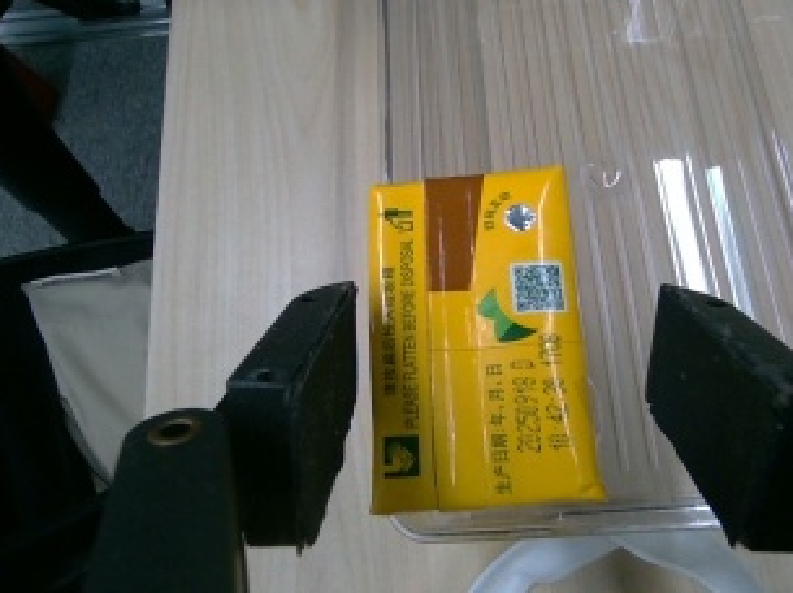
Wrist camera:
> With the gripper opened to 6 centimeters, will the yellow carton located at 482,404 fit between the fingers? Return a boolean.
True
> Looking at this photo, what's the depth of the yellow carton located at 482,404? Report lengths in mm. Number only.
98
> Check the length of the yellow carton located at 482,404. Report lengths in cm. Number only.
6.1
